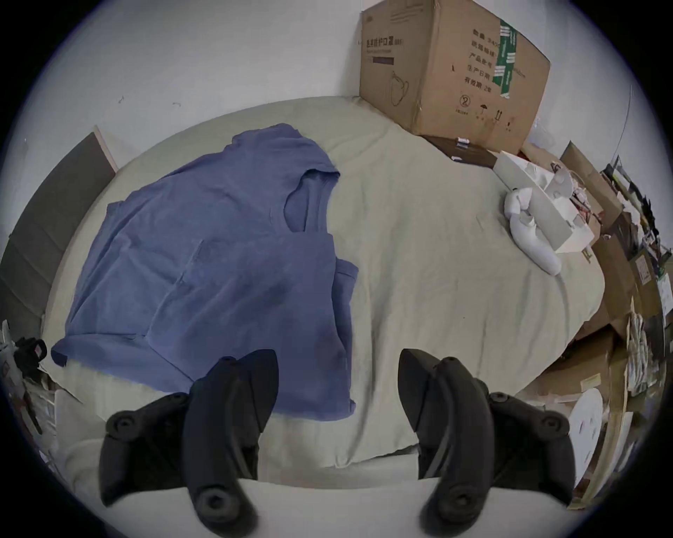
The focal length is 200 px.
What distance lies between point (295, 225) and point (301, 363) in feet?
0.542

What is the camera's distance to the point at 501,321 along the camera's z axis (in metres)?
0.178

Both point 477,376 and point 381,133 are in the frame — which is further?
point 381,133

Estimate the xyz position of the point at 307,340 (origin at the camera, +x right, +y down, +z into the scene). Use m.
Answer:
(-0.024, 0.061, 0.161)

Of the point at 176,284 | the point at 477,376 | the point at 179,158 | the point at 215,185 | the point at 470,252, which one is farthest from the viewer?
the point at 179,158

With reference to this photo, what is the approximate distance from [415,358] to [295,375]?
10.3 centimetres

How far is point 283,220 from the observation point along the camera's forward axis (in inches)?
9.72

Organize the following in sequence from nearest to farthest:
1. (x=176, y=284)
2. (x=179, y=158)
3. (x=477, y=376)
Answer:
(x=477, y=376) < (x=176, y=284) < (x=179, y=158)

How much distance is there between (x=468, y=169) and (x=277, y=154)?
422 mm

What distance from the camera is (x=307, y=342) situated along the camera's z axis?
161mm

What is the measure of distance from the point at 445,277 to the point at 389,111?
638mm

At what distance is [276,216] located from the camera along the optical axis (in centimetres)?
25.3

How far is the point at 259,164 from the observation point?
32.6cm

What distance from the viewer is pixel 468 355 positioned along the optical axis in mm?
161

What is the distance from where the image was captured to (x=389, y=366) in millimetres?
160

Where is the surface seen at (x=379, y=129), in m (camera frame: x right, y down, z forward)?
(0.115, -0.374, 0.440)

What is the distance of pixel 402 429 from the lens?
12.7 centimetres

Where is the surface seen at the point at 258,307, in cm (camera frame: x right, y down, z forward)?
(-7.3, 3.6, 17.6)

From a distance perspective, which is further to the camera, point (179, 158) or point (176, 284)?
point (179, 158)

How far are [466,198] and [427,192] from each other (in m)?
0.083

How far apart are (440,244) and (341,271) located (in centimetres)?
13.7

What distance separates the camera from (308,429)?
0.429 ft

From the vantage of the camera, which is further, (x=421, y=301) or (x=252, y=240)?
(x=252, y=240)
